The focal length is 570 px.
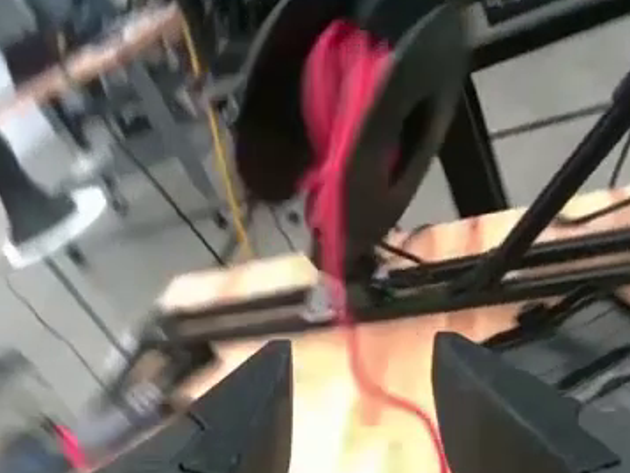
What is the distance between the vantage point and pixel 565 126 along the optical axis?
2445mm

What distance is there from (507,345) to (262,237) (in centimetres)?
229.4

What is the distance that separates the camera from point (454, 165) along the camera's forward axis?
1.050m

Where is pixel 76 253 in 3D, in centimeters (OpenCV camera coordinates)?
(-159.4, 11.4, 379.6)

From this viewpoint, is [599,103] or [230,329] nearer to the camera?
[230,329]

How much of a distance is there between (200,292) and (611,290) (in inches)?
24.11

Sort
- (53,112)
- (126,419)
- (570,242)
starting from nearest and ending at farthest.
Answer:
(570,242) < (126,419) < (53,112)

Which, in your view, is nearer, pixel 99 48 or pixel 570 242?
pixel 570 242

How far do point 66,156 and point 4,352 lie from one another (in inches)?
60.50

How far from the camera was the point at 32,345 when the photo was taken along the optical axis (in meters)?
2.970

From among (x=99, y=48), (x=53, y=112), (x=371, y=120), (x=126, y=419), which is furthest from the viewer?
(x=53, y=112)

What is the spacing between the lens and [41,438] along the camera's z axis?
2228mm

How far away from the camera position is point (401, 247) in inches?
31.49

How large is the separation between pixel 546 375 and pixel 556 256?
0.167m

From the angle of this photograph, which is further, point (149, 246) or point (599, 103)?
point (149, 246)

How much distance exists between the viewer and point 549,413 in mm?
73

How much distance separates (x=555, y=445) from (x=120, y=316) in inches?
115.63

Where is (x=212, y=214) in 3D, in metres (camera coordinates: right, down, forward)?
(-0.587, -0.124, 3.290)

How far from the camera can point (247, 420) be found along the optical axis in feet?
0.232

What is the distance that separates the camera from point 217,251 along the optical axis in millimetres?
2922

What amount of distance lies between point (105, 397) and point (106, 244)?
314.5 centimetres

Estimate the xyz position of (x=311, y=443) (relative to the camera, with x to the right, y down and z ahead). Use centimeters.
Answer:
(-0.4, 21.6, 58.4)

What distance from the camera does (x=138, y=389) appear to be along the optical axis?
0.773 metres
